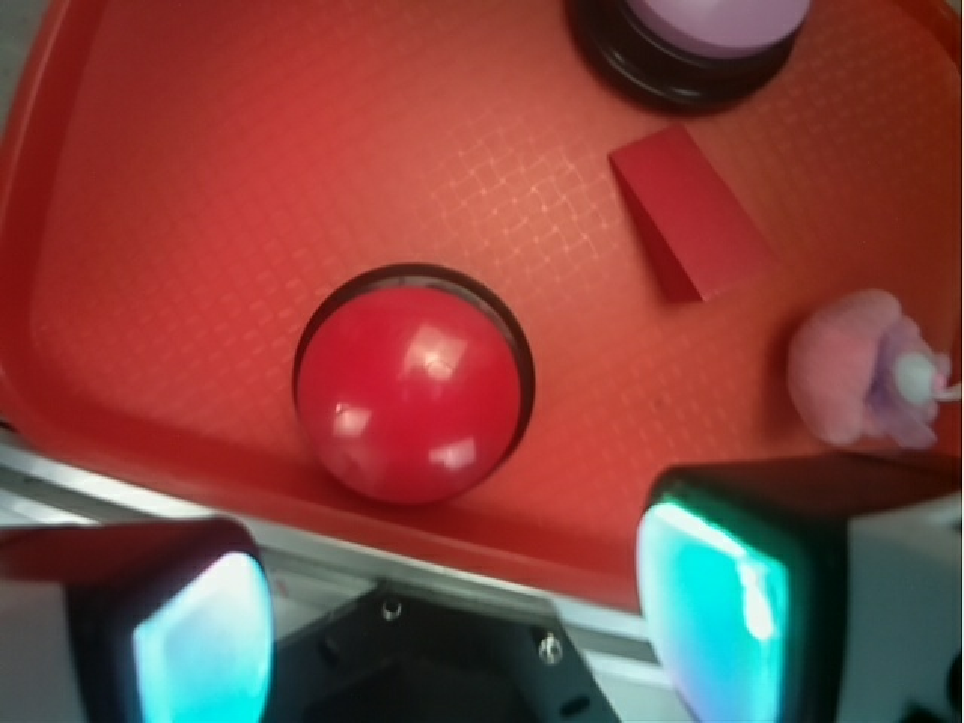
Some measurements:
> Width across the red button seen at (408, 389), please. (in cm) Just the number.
7.8
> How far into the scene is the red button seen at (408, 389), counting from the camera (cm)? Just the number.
14.6
